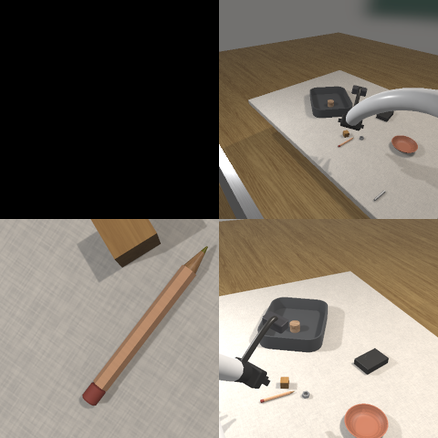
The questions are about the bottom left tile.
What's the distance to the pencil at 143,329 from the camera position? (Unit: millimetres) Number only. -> 260
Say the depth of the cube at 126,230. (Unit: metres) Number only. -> 0.248
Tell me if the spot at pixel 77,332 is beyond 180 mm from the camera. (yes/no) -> yes
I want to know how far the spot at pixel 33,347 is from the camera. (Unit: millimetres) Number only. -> 279
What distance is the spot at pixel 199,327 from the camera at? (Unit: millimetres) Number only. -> 263
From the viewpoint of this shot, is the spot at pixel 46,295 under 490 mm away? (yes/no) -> yes
